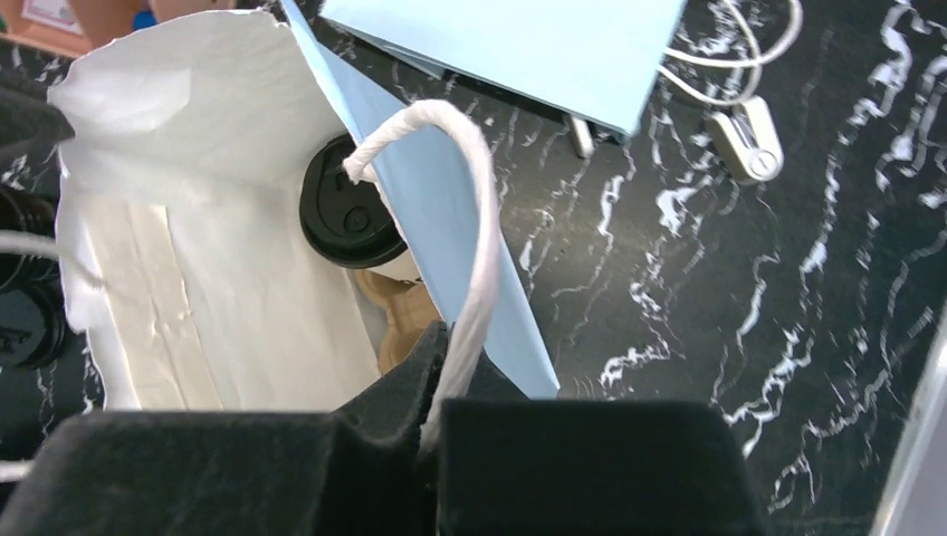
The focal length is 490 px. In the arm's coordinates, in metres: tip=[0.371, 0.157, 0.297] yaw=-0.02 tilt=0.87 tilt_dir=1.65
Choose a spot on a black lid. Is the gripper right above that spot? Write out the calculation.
Black lid: at (350, 229)
Spot straight below the gripper: (498, 290)
Error right in the picture ≈ -0.073 m
Error up in the picture ≈ 0.042 m
Picture right, in the arm's axes = (cos(yaw), sin(yaw)) = (cos(-0.02), sin(-0.02)) = (1.000, -0.020)
Picture up, in the arm's axes = (-sin(yaw), cos(yaw)) = (0.020, 1.000)
Move = error right × picture right + error up × picture up = -0.073 × (1.000, -0.020) + 0.042 × (0.020, 1.000) = (-0.072, 0.043) m
Target = tip + move = (0.371, 0.157) + (-0.072, 0.043) = (0.299, 0.200) m
Distance to move = √((-0.072)² + 0.043²) = 0.084 m
Lined up (within 0.02 m)? 0.084 ≥ 0.02, so no
